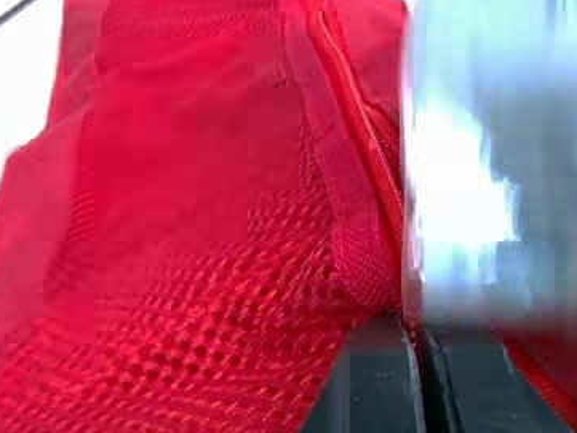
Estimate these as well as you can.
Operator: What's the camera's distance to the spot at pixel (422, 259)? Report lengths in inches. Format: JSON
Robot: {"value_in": 3.5}
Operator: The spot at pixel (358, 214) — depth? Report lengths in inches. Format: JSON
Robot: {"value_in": 4.3}
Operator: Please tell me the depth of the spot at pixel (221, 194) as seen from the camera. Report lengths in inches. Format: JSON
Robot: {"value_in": 5.5}
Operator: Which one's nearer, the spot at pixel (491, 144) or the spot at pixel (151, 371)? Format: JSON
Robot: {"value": "spot at pixel (491, 144)"}
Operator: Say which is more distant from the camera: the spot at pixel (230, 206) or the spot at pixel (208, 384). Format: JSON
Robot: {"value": "spot at pixel (230, 206)"}
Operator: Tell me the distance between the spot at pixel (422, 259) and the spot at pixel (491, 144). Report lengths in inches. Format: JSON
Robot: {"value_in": 0.8}
